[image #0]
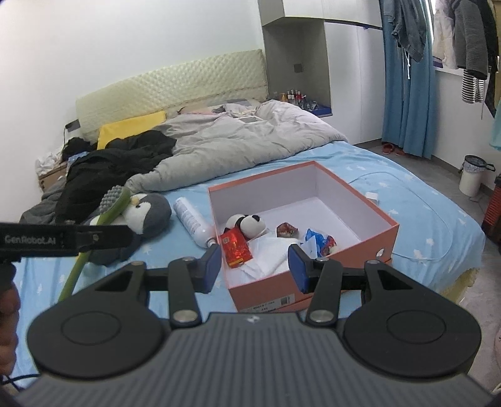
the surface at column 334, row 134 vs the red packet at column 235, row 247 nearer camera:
red packet at column 235, row 247
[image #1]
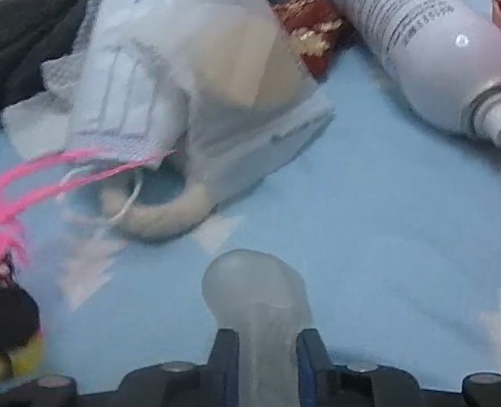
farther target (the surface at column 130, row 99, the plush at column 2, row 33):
plush at column 2, row 33
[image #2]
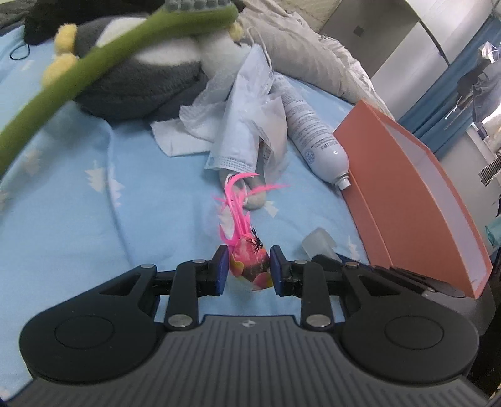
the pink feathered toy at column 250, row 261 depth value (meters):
0.14
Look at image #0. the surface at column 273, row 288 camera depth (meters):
0.32
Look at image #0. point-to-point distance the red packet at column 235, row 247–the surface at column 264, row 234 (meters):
0.09
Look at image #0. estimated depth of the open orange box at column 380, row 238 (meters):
0.34
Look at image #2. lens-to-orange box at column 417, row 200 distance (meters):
0.23
